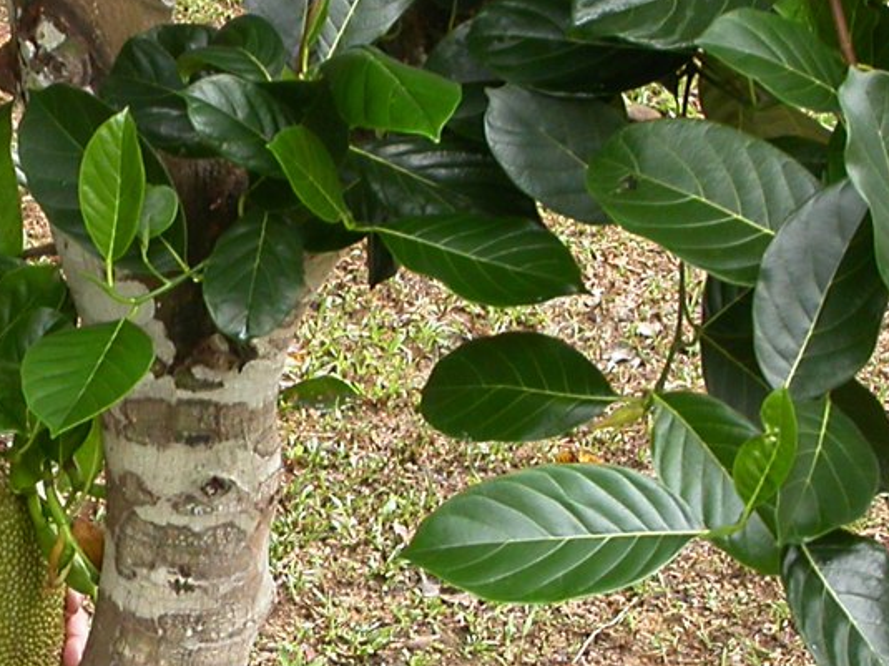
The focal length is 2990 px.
[request] Can u tell how long the glossy dark green leaf seen at (552, 535) is
[m]
[reply] Around 0.16 m.
[request] Find the depth of the glossy dark green leaf seen at (552, 535). [m]
[reply] Around 1.71 m.
